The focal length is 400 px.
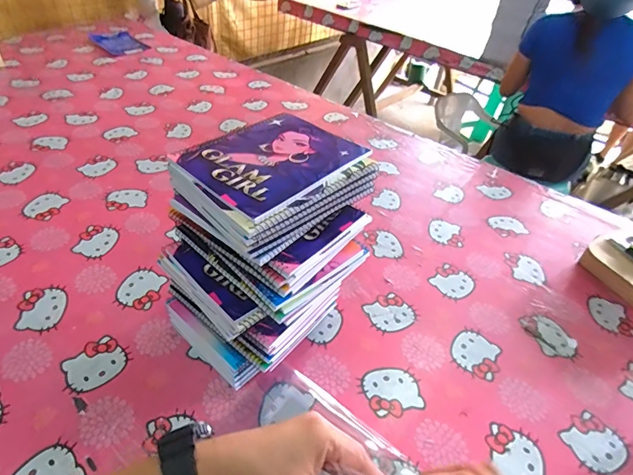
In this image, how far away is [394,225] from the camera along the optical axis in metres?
0.864

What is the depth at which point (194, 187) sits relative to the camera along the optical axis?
436 mm

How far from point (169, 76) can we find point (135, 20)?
0.788m

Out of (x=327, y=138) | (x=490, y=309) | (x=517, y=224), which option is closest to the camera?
(x=327, y=138)

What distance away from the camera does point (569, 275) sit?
80.8 centimetres

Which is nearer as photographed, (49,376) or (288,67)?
(49,376)

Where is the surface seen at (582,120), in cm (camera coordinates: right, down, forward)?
(93.3, -41.2, 145.9)

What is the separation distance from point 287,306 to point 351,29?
2.022 m

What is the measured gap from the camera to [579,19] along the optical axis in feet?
4.387

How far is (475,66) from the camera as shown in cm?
186.4

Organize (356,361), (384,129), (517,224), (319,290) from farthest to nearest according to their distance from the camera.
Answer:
(384,129) > (517,224) > (356,361) > (319,290)

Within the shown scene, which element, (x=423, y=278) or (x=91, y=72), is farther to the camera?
(x=91, y=72)

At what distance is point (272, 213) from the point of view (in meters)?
0.404

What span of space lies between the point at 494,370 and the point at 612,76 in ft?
4.033

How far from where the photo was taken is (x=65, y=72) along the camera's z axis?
127.4 cm

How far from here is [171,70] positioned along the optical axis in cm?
137.4

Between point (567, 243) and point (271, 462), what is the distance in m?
0.848

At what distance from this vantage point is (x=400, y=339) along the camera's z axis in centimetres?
65.2

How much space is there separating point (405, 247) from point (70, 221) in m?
0.657

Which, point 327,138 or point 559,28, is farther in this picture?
point 559,28

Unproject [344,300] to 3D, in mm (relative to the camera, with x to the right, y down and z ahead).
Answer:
(47, 109, 697)

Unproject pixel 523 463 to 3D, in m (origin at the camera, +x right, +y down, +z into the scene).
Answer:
(0.266, 0.291, 0.532)

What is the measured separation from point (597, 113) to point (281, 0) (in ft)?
5.784
